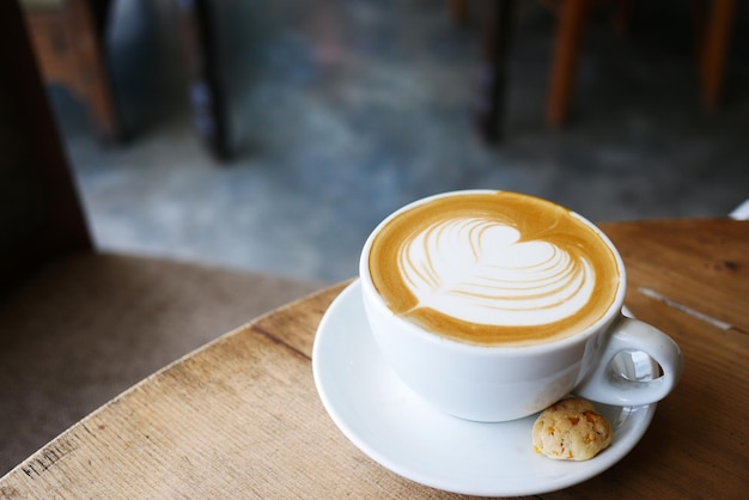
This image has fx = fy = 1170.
- Tell me the distance between the camera and the small white biscuit. Answer in a sentence.
- The depth of the small white biscuit is 48.3 cm.
- Find the real distance, not the image one, between the small white biscuit @ (571, 431) and the cup rim @ (491, 347). Answer in a sentence.
- A straight line from the small white biscuit @ (571, 431) to the cup rim @ (491, 347) would be 5.3 cm long.
- If I'm looking through this camera, how far away is the coffee cup handle? Answer in a sentence.
- By my estimate, the coffee cup handle is 49.8 cm from the camera.
